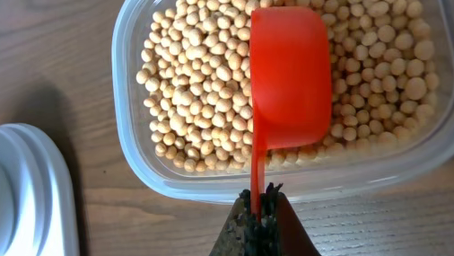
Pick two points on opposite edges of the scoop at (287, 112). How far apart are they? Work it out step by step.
Real span ≈ 2.9 cm
Endpoints: (254, 112), (330, 112)
Span in the image = 330 - 254 = 76 px
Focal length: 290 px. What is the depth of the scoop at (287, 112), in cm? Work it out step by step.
Depth = focal length * real span / span in the image = 290 * 2.9 / 76 = 11.1 cm
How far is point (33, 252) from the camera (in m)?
0.237
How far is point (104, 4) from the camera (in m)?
0.263
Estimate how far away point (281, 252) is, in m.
0.061
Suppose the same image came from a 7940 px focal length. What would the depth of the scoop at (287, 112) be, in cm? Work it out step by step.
Depth = focal length * real span / span in the image = 7940 * 2.9 / 76 = 303.0 cm
